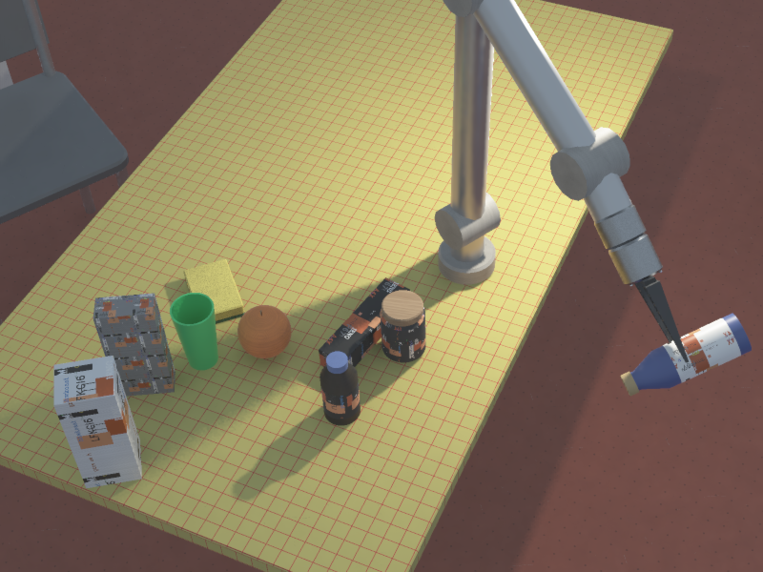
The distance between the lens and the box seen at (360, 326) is 1.83 m.
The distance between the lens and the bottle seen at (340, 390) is 1.69 m.
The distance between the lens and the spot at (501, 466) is 2.67 m.
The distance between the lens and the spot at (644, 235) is 1.55 m.
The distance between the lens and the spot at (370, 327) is 1.83 m.
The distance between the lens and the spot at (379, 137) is 2.18 m.
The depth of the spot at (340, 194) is 2.08 m.
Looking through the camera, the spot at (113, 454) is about 1.65 m away.
